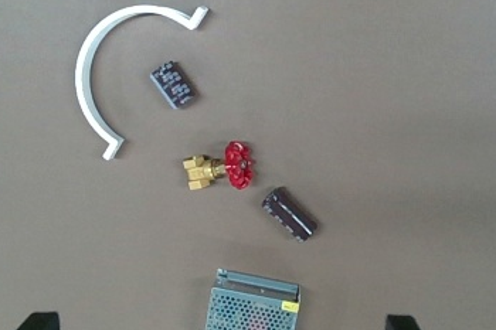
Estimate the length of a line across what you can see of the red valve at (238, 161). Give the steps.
Actual size ≈ 5.0 cm
Opposite edges: (238, 142), (238, 189)
Size in the image = 189 - 142 = 47 px
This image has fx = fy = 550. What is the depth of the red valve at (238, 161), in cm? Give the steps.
Depth = focal length × actual size / size in the image = 550 × 5.0 / 47 = 58.5 cm
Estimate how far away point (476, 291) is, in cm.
62.7
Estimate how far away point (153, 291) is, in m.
0.66
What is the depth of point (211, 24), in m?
0.60
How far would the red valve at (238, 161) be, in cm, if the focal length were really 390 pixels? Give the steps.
Depth = focal length × actual size / size in the image = 390 × 5.0 / 47 = 41.5 cm
